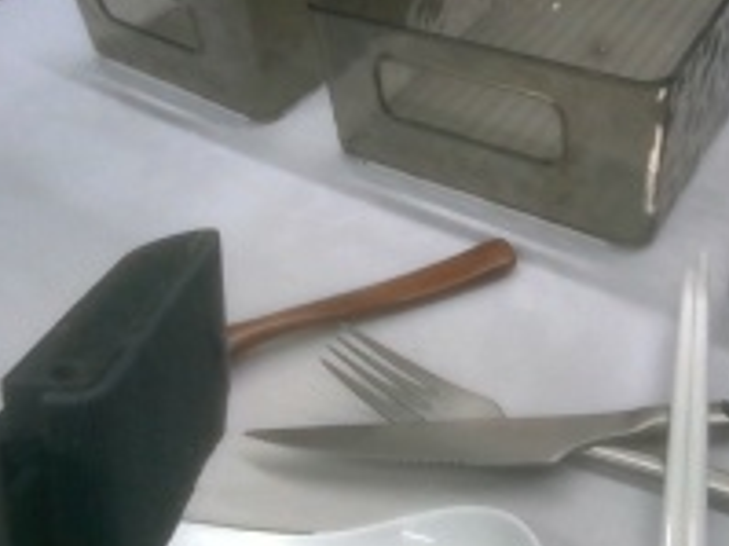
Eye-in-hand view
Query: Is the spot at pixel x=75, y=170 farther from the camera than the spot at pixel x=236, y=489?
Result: yes
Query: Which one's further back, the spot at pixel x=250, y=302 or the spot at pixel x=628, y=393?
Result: spot at pixel x=250, y=302
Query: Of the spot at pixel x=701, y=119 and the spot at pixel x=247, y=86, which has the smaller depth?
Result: spot at pixel x=701, y=119
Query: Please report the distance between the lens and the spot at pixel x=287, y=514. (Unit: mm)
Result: 250
